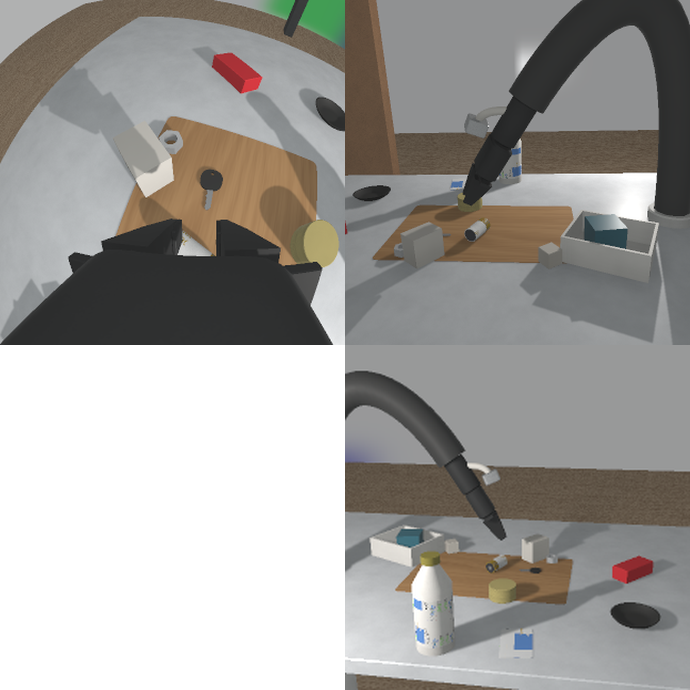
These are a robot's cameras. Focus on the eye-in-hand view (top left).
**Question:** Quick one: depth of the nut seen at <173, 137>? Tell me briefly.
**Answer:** 237 millimeters from the camera.

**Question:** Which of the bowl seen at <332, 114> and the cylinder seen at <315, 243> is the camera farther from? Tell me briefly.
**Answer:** I think the bowl.

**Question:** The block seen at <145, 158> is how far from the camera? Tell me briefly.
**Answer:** Somewhere near 172 millimeters.

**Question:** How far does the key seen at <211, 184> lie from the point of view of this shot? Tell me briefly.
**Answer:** I'd estimate 209 millimeters.

